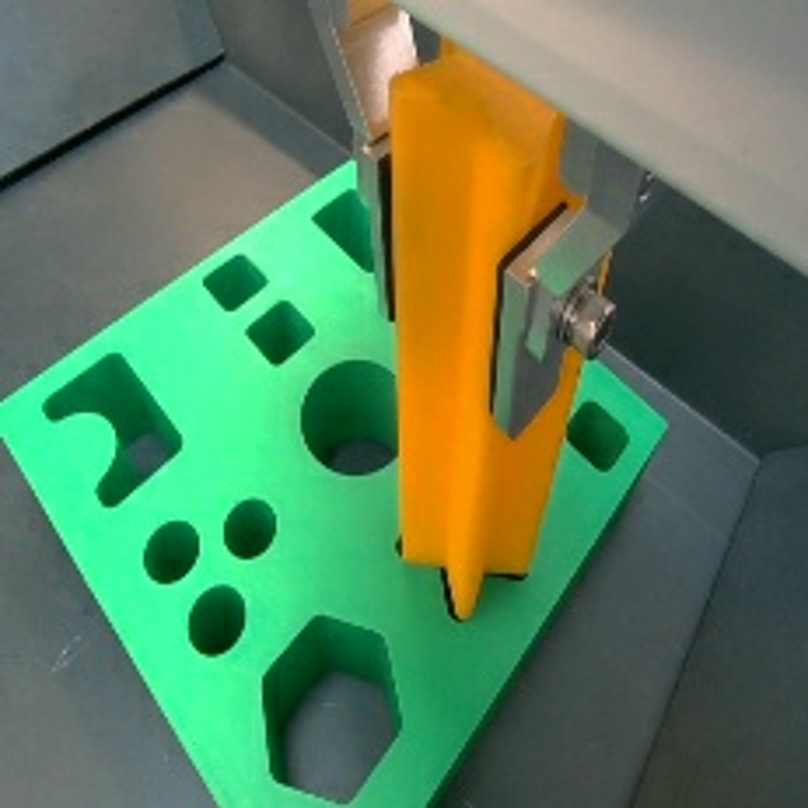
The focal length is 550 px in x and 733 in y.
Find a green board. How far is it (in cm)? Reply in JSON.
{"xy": [194, 459], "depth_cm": 24.1}
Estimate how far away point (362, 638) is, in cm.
22.2
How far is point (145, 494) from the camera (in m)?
0.231
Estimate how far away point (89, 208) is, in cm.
37.9
